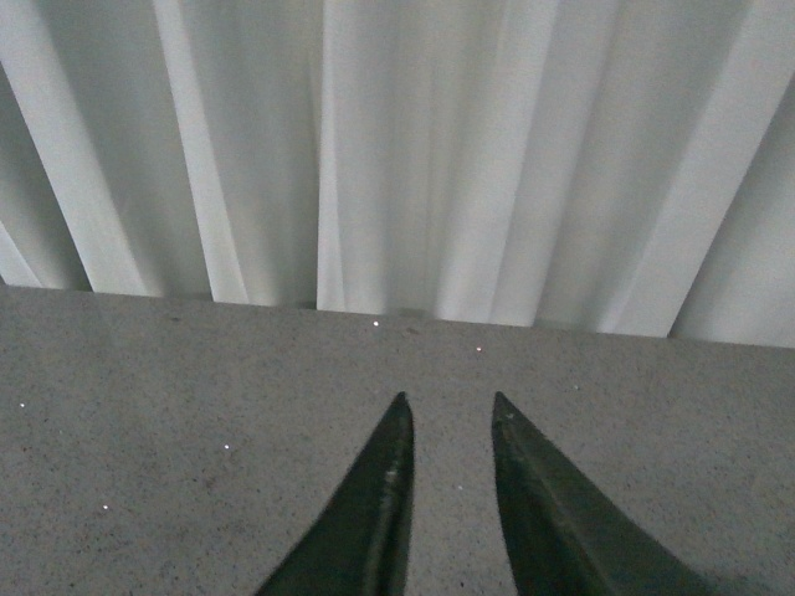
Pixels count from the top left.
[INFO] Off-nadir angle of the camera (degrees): 57°
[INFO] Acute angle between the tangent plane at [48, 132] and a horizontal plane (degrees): 82°
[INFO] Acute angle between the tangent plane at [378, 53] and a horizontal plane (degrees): 88°
